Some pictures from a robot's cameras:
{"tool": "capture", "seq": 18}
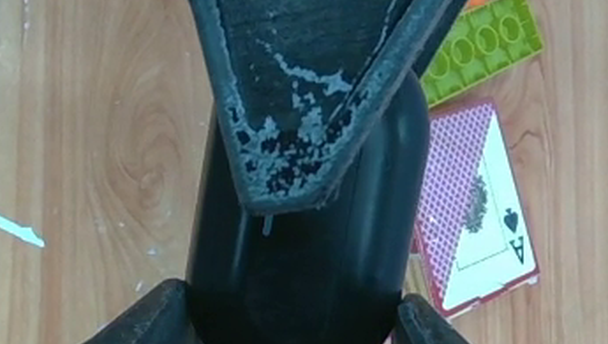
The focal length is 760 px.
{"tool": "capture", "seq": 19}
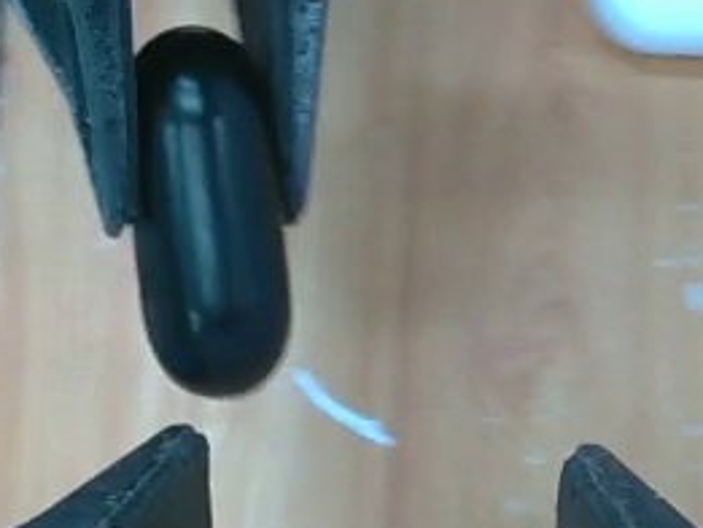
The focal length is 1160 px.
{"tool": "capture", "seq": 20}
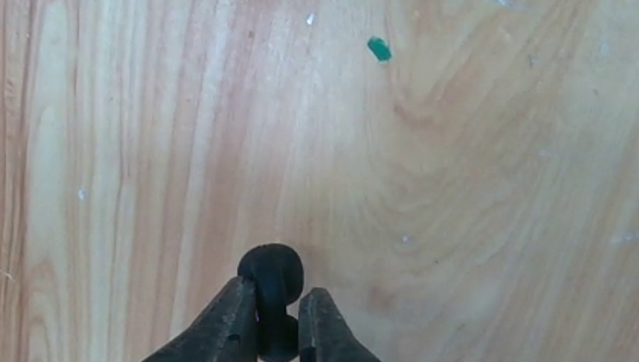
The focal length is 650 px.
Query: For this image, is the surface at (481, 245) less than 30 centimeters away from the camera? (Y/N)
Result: Y
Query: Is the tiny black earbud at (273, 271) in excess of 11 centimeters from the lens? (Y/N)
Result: Y
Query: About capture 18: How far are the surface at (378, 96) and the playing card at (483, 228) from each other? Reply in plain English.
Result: A straight line from the surface at (378, 96) to the playing card at (483, 228) would be 25.6 centimeters long.
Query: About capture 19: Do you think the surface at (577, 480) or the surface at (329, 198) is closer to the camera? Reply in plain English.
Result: Measured from the camera, the closer of the surface at (577, 480) and the surface at (329, 198) is the surface at (577, 480).
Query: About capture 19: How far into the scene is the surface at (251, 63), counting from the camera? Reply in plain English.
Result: From where the picture was taken, the surface at (251, 63) is about 20.6 centimeters away.
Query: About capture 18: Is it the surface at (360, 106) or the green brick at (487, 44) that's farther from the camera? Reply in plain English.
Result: Comparing the surface at (360, 106) with the green brick at (487, 44), the object at greater depth is the green brick at (487, 44).
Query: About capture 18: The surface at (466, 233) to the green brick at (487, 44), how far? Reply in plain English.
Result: The segment joining the surface at (466, 233) and the green brick at (487, 44) has a length of 8.8 centimeters.
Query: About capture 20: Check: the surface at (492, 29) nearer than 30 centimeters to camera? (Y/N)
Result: Y
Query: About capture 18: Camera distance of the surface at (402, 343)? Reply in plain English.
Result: Looking through the camera, the surface at (402, 343) is about 12.8 centimeters away.
